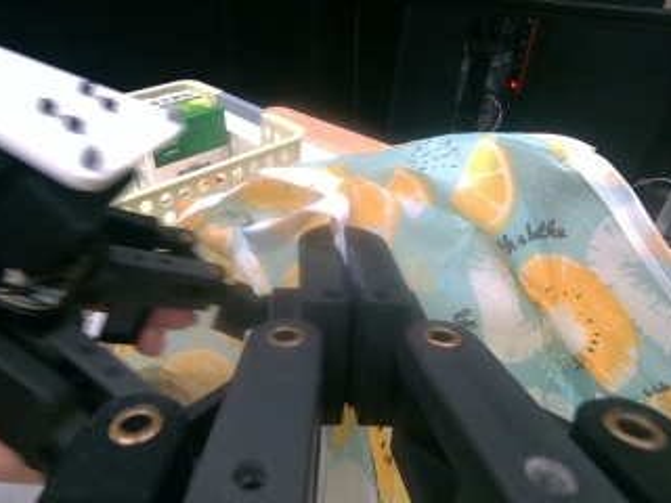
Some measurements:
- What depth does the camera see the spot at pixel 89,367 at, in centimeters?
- 12.3 cm
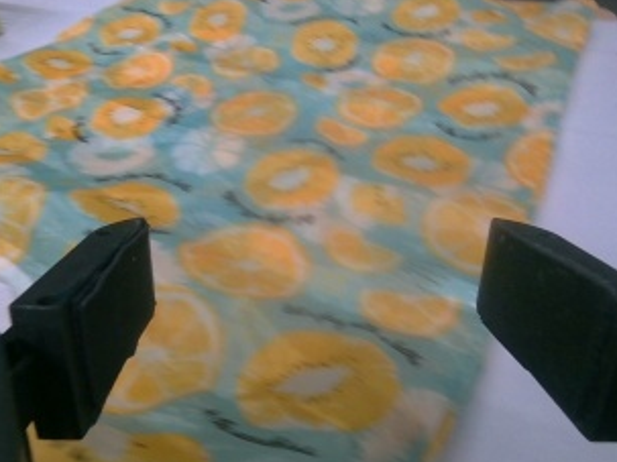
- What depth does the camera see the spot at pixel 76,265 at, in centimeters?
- 7.4 cm
